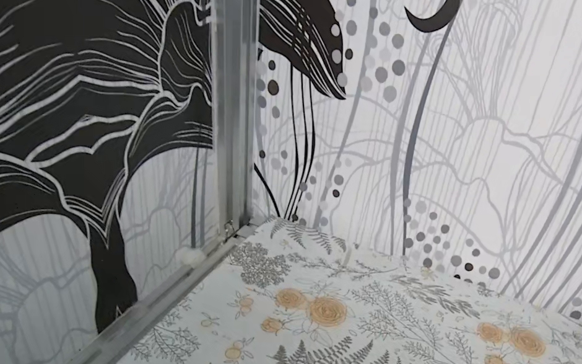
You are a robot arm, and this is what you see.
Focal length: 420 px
Seen from the camera, of the spot at pixel (23, 78) and the spot at pixel (195, 160) the further one is the spot at pixel (195, 160).
The depth of the spot at pixel (214, 171) is 555 mm.
The spot at pixel (272, 1) has a depth from the camera of 485 mm.
